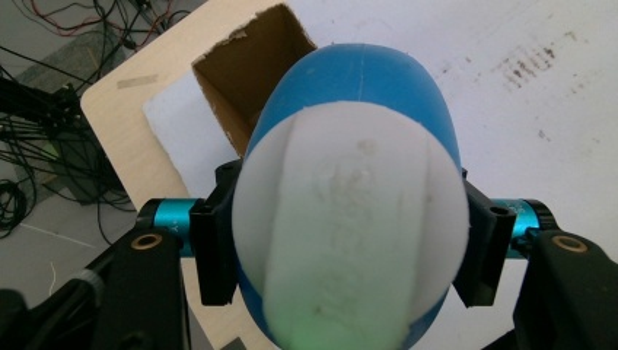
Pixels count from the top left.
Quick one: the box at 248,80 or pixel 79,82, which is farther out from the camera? pixel 79,82
